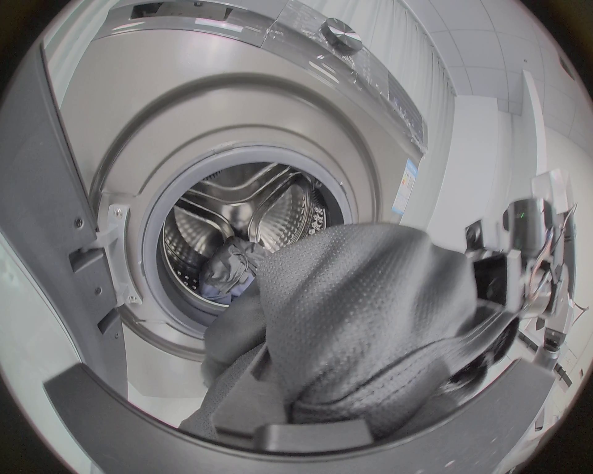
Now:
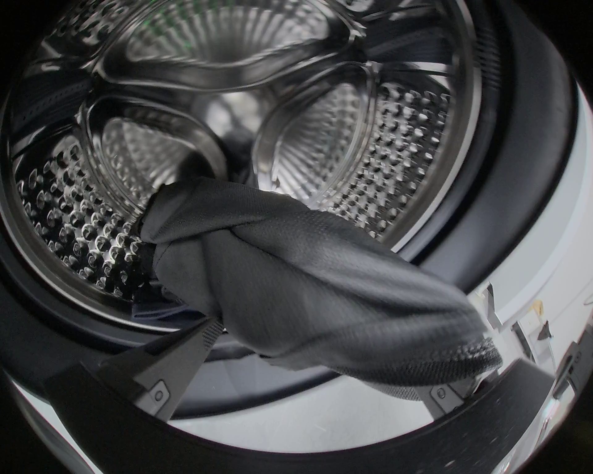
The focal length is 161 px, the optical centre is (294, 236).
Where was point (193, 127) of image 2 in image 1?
[214, 218]
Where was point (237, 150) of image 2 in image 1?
[236, 228]
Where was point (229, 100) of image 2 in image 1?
[231, 206]
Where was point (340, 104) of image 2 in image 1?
[286, 198]
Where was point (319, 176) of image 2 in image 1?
[280, 237]
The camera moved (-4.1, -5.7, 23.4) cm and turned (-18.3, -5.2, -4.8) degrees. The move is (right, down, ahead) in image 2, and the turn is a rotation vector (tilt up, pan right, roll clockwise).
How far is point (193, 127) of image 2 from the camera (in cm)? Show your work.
In image 1: (214, 218)
Lens distortion: too large to triangulate
Depth by eye ≈ 16.8 cm
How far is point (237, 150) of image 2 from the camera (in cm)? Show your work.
In image 1: (236, 228)
Lens distortion: too large to triangulate
Depth by eye ≈ 20.5 cm
